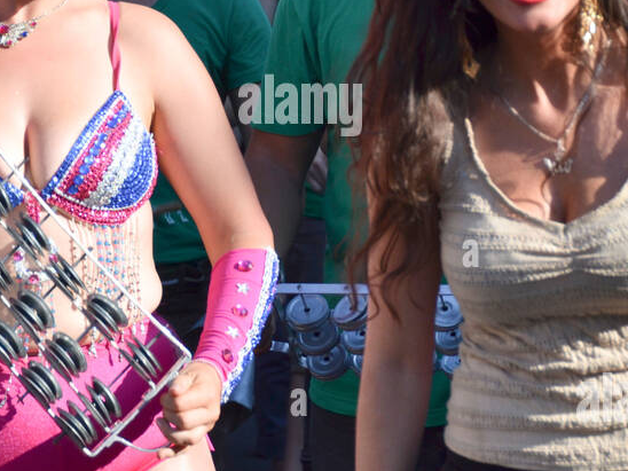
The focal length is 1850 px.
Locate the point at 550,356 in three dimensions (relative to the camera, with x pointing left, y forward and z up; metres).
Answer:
(-0.36, 2.79, -0.18)

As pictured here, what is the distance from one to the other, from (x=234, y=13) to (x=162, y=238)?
24.0 inches

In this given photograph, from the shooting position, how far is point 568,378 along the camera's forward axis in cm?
278

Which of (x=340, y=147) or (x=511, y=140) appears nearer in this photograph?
(x=511, y=140)

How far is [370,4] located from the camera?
144 inches

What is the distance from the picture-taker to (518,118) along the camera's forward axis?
2.90 metres

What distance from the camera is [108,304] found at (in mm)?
2786

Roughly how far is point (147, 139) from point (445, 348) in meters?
0.81

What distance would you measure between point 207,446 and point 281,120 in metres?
0.96

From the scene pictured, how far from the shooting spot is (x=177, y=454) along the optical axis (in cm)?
286

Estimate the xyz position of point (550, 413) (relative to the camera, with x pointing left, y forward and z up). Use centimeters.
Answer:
(-36, 279, -27)

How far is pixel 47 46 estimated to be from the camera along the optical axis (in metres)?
2.96

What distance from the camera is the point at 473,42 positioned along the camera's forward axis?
2.99m

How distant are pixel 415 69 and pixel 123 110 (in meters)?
0.47

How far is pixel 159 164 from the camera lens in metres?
3.52

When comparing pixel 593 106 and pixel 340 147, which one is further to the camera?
pixel 340 147

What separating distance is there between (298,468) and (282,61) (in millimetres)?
3082

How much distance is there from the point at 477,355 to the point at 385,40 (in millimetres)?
561

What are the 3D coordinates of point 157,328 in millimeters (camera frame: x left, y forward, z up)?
(245, 2901, -145)

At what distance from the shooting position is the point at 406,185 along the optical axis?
2.87 m
